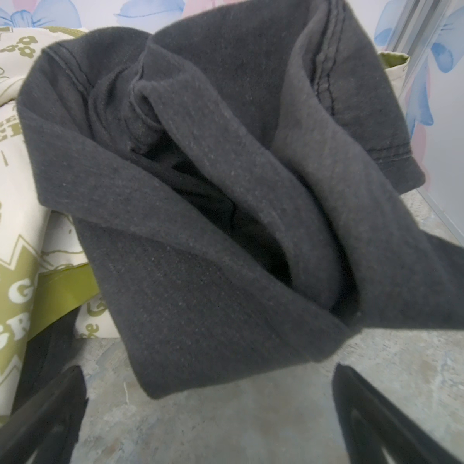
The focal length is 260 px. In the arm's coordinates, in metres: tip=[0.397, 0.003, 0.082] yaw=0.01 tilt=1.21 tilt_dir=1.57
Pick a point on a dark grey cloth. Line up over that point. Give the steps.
Dark grey cloth: at (218, 142)
Going straight down, the gripper lands at: (202, 419)
Error right in the picture: about 0.002 m
Error up in the picture: about 0.055 m
Picture right, in the arm's axes = (cos(yaw), sin(yaw)) = (cos(0.01), sin(0.01)) = (1.000, 0.010)
Picture up, in the arm's axes = (-sin(yaw), cos(yaw)) = (-0.010, 1.000)
Move = error right * picture right + error up * picture up = 0.002 * (1.000, 0.010) + 0.055 * (-0.010, 1.000) = (0.001, 0.055) m
Target = tip + move = (0.397, 0.003) + (0.001, 0.055) = (0.398, 0.058) m
Distance to move = sqrt(0.001^2 + 0.055^2) = 0.055 m
Lined up before moving (within 0.02 m)? 0.055 >= 0.02, so no
